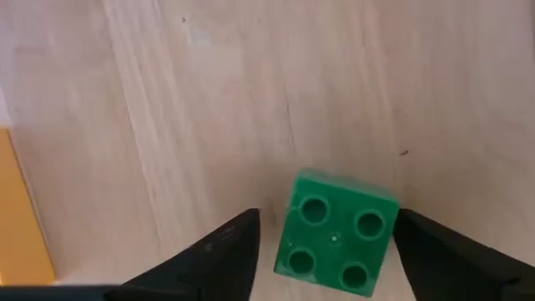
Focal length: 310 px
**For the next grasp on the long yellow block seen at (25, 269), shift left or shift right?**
left

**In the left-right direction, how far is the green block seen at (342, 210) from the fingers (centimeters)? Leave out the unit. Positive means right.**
+0.3

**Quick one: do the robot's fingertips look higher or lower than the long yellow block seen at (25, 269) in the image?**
higher

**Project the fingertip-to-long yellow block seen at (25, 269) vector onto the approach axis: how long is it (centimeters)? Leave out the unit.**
0.9

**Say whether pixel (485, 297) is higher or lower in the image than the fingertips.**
lower

